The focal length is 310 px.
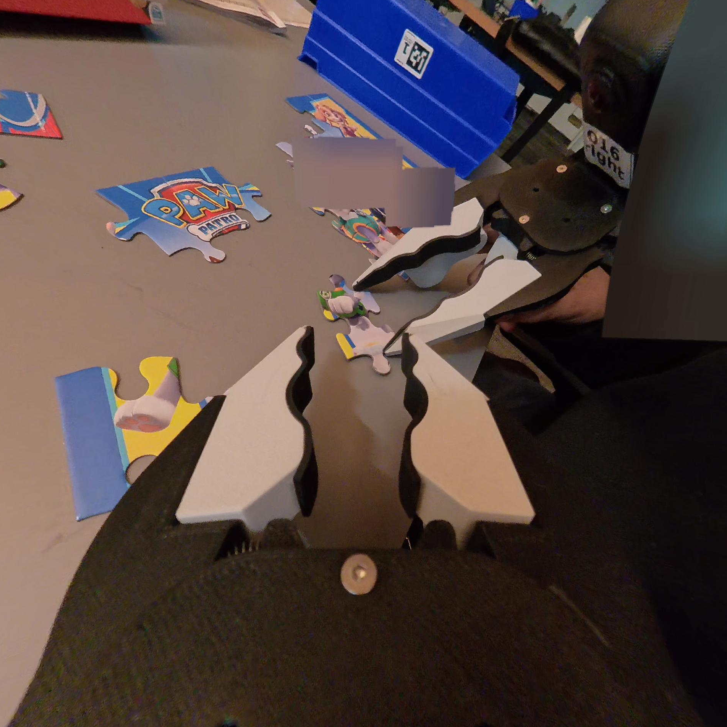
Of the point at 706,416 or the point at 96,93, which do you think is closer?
the point at 706,416

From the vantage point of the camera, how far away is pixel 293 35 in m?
0.457

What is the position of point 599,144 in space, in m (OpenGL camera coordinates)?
(0.125, 0.116, -0.164)

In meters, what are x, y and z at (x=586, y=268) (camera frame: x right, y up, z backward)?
(0.127, 0.054, -0.175)

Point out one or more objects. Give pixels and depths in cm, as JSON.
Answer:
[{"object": "blue bin", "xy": [410, 73], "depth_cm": 39.3}]

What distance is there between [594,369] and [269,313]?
293 mm

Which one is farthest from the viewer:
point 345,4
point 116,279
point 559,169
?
point 345,4

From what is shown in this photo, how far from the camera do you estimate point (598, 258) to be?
17.4cm

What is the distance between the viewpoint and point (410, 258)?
21.3 centimetres

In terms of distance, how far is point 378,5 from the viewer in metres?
0.364

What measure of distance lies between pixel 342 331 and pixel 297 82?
373 mm

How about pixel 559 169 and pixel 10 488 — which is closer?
pixel 10 488

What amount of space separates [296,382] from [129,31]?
40.7 centimetres

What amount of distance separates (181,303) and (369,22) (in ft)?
1.464

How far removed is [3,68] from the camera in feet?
0.655

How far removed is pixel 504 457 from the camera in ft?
0.245

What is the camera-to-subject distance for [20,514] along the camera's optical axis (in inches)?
4.14

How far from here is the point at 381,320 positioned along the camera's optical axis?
0.748 feet
